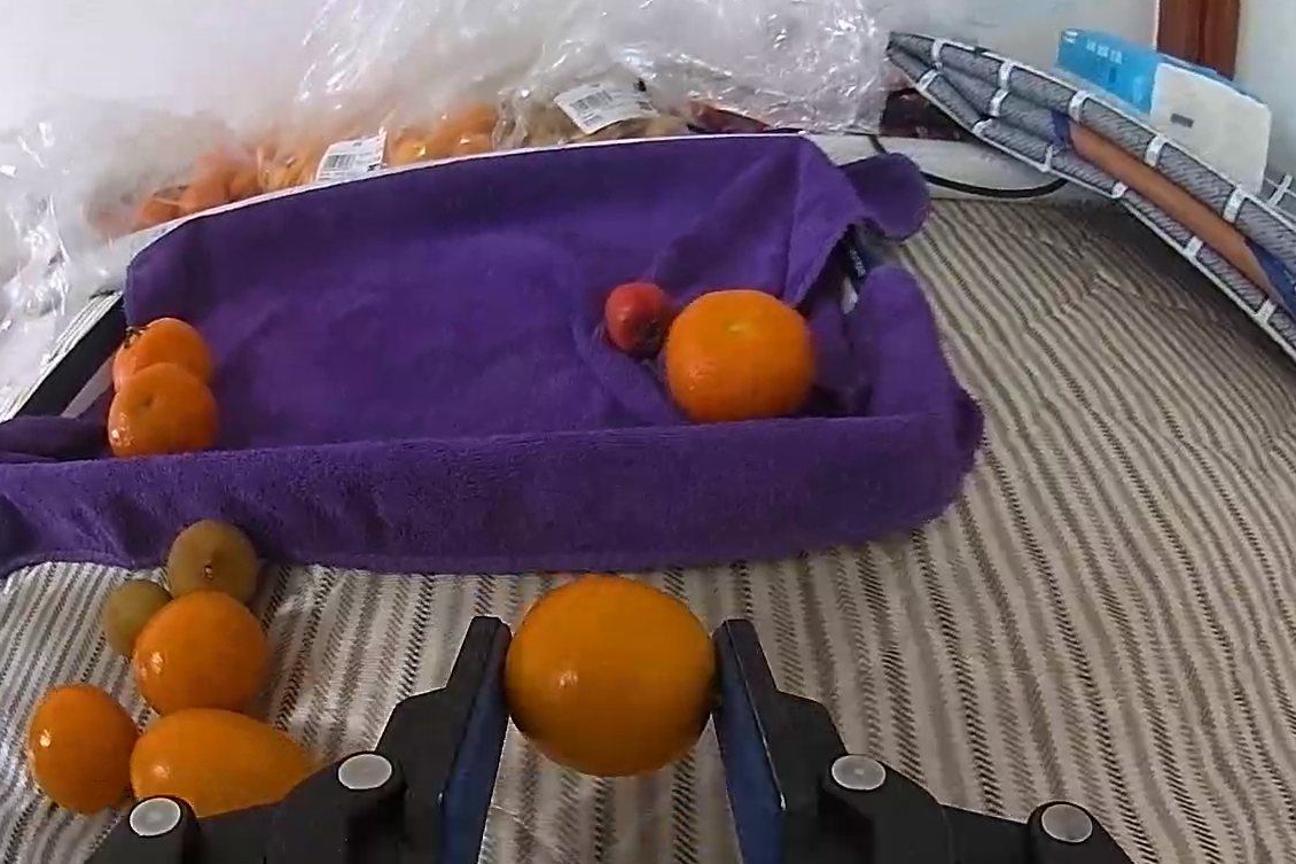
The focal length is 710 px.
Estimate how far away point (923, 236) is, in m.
0.288
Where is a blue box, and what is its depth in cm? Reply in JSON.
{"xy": [1113, 68], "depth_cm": 28.4}
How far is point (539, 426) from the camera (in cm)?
21.1
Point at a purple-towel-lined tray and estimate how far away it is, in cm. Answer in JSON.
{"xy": [484, 482], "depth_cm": 15.9}
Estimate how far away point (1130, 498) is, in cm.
16.5
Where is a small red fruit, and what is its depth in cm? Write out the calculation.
Position in the image: (639, 316)
Edges: (620, 350), (652, 282)
Apparent span = sqrt((652 - 620)^2 + (350 - 282)^2) = 75 px
Real span: about 2.4 cm
Depth = focal length * real span / apparent span = 710 * 2.4 / 75 = 22.7 cm
